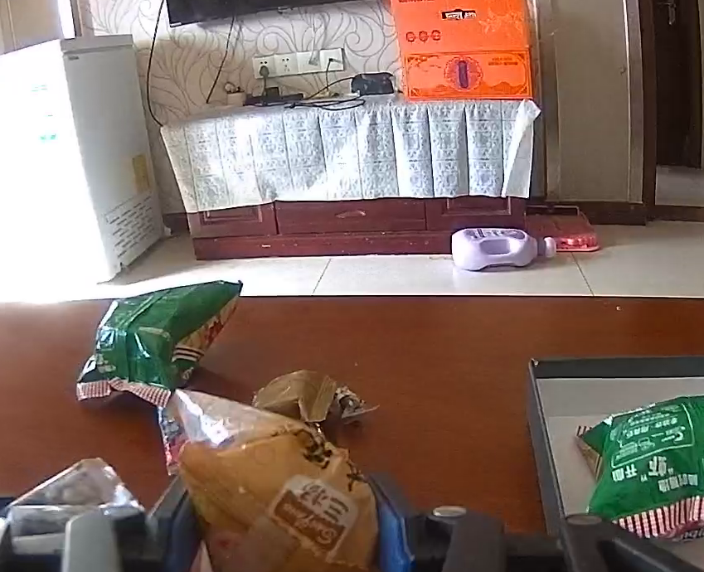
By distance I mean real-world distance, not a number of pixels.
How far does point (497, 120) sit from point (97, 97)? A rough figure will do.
137 cm
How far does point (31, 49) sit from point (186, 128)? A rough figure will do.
62 cm
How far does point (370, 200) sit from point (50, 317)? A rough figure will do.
151 cm
